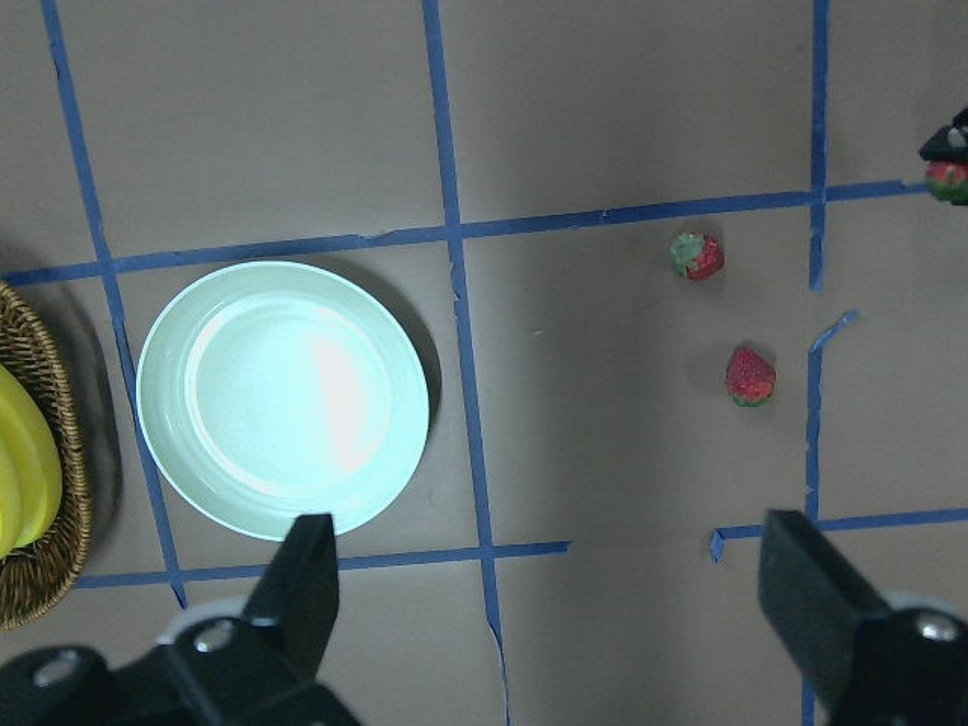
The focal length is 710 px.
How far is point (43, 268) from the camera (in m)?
0.48
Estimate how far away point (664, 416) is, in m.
0.50
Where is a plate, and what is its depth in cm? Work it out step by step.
Position in the image: (283, 398)
Edge pixels: (136, 401), (428, 401)
Size in the image = 428 − 136 = 292 px
Actual size ≈ 19.8 cm
Depth = focal length × actual size / size in the image = 710 × 19.8 / 292 = 48.1 cm
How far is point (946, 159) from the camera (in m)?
0.40
